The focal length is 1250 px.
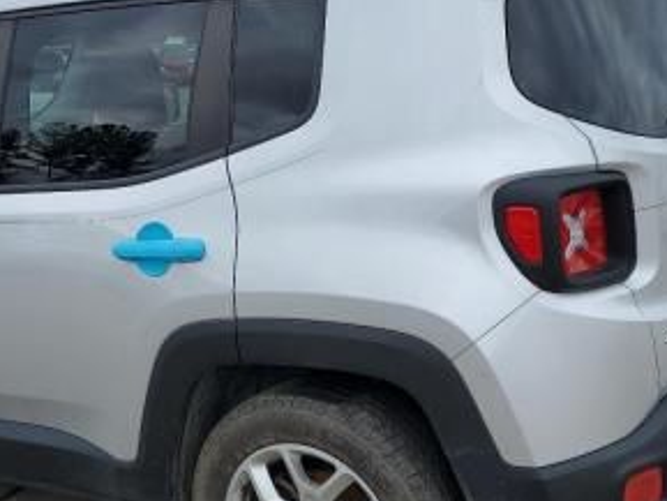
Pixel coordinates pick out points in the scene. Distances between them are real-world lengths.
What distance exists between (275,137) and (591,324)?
87 centimetres

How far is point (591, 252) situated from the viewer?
110 inches

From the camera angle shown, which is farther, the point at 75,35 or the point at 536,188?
the point at 75,35

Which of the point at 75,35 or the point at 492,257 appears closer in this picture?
the point at 492,257

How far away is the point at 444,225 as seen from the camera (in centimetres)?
277

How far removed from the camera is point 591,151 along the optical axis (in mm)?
2802

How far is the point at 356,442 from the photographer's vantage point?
9.52 feet

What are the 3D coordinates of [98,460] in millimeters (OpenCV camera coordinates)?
(-647, 577, 3367)

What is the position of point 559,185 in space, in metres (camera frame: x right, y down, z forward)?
(0.48, -0.14, 2.73)

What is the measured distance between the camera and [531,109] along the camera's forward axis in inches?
111

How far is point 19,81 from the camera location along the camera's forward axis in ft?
11.5

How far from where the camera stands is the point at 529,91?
285cm

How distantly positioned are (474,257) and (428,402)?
13.5 inches

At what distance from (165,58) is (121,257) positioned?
0.54 metres

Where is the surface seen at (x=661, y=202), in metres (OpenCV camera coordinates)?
(0.75, -0.11, 2.93)

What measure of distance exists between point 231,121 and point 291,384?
0.67 m

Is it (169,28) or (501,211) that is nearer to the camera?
(501,211)

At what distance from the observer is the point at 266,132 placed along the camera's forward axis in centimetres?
305

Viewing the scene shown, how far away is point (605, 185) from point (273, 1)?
3.11ft

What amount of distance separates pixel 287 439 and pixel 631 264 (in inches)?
35.2

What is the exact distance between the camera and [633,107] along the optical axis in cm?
300
